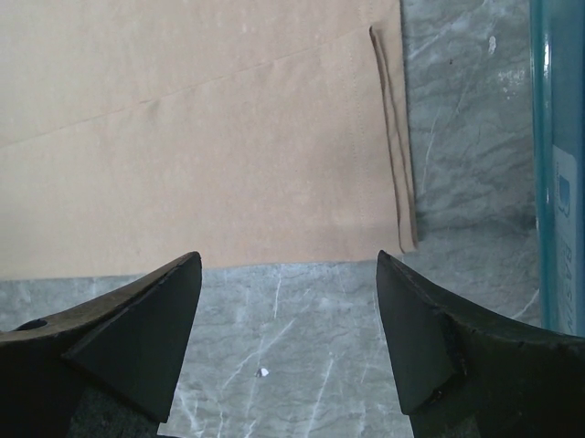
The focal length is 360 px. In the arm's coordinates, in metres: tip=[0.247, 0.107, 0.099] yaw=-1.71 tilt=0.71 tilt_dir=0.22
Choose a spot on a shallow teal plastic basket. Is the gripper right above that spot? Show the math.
Shallow teal plastic basket: at (550, 164)
Where the gripper would land: (332, 216)
Gap right in the picture ≈ 0.093 m
Gap up in the picture ≈ 0.041 m
Picture right, in the arm's axes = (cos(yaw), sin(yaw)) = (cos(-1.71), sin(-1.71)) = (-0.139, -0.990)
Picture up, in the arm's axes = (-sin(yaw), cos(yaw)) = (0.990, -0.139)
Move = gap right × picture right + gap up × picture up = 0.093 × (-0.139, -0.990) + 0.041 × (0.990, -0.139) = (0.028, -0.098) m
Target = tip + move = (0.247, 0.107) + (0.028, -0.098) = (0.275, 0.009) m
Distance to move = √(0.028² + (-0.098)²) = 0.102 m
Lined up (within 0.02 m)? 0.102 ≥ 0.02, so no
